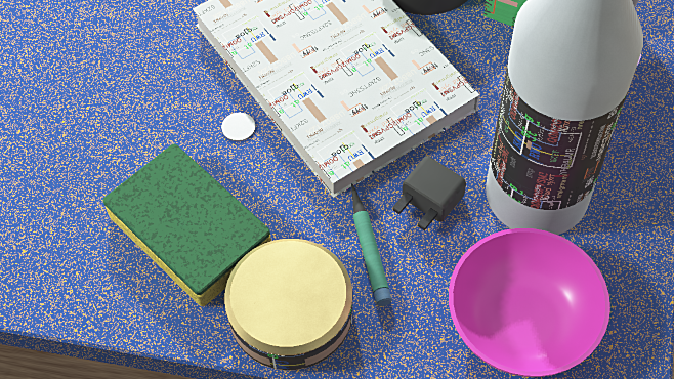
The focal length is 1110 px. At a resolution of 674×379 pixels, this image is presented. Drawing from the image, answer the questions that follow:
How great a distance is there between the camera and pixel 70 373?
4.826ft

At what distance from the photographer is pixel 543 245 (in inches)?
30.08

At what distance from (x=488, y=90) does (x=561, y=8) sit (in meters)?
0.25

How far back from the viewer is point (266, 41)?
2.827ft

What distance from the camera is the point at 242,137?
84.0 cm

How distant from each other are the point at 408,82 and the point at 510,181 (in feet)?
0.43

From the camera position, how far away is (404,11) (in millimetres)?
900

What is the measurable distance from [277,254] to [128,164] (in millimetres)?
153

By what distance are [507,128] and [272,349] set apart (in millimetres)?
208

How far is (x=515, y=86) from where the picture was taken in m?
0.67

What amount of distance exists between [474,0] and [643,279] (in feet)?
0.89

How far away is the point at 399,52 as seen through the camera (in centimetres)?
85.3

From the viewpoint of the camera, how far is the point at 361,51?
2.804ft

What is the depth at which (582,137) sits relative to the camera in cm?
68.2

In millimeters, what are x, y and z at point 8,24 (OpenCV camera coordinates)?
(-264, -133, 903)

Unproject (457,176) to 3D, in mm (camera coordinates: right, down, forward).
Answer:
(86, -9, 792)

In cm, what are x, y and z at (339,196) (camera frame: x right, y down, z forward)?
(0.2, 0.5, 81.5)
